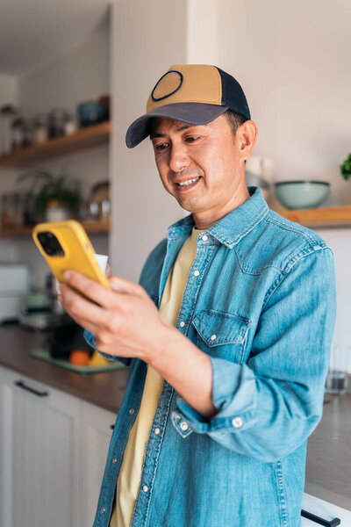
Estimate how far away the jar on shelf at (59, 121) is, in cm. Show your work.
Edges: (58, 108), (58, 137)
Physical size: about 17.2 cm
Apparent size = 137 - 108 = 29 px
Focal length: about 500 px
Depth = focal length * physical size / apparent size = 500 * 17.2 / 29 = 296.6 cm
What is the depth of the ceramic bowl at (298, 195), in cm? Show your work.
Edges: (274, 192), (329, 192)
Physical size: about 17.8 cm
Apparent size = 329 - 274 = 55 px
Depth = focal length * physical size / apparent size = 500 * 17.8 / 55 = 161.8 cm
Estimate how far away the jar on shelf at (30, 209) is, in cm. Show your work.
Edges: (29, 191), (30, 226)
Physical size: about 22.7 cm
Apparent size = sqrt((30 - 29)^2 + (226 - 191)^2) = 35 px
Depth = focal length * physical size / apparent size = 500 * 22.7 / 35 = 324.3 cm
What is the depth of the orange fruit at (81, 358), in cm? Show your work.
Edges: (69, 358), (90, 358)
Physical size: about 8.4 cm
Apparent size = 90 - 69 = 21 px
Depth = focal length * physical size / apparent size = 500 * 8.4 / 21 = 200.0 cm
